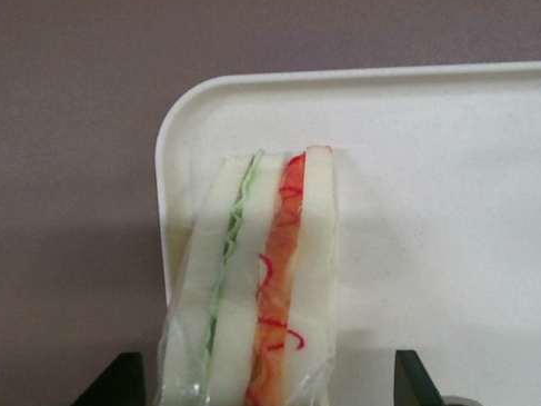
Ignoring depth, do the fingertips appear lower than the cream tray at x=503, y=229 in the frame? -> yes
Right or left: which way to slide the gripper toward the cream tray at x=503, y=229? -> right
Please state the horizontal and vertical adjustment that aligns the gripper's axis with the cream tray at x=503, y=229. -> 8.8 cm right; 4.5 cm up
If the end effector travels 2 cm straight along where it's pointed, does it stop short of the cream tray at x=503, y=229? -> yes
